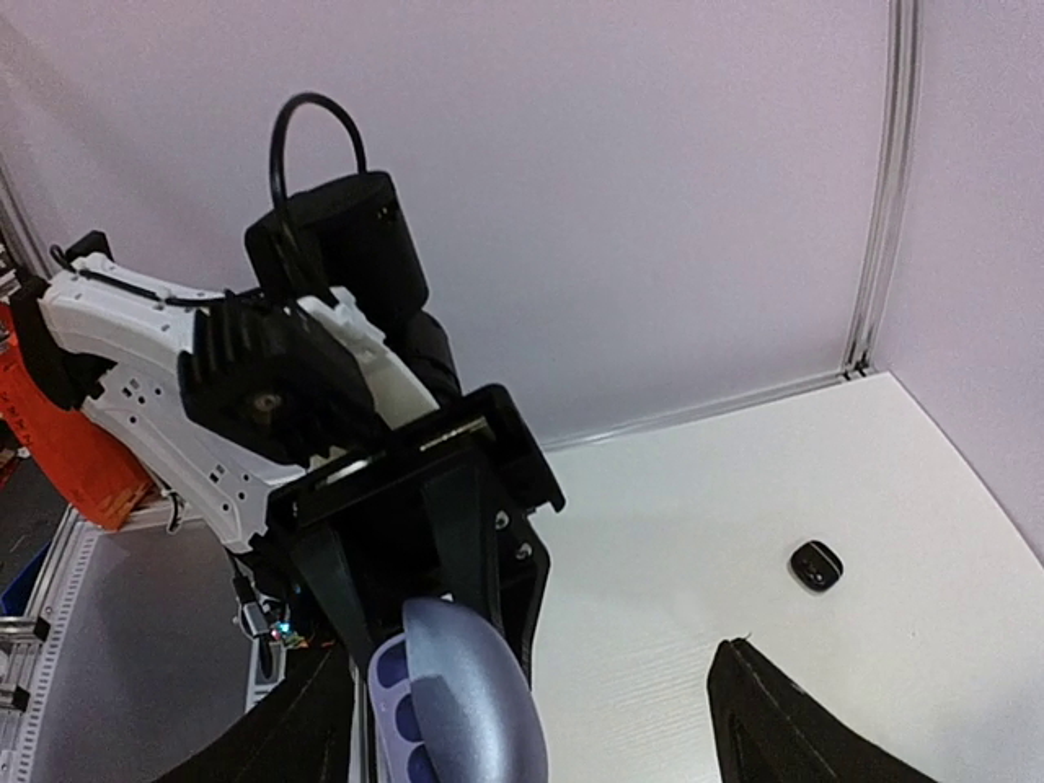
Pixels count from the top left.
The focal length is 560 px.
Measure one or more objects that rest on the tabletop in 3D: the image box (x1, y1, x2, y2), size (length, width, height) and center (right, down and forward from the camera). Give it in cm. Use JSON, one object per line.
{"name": "small black object", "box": [790, 540, 843, 592], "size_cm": [4.8, 4.1, 2.2], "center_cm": [29.2, 17.6, 48.2]}

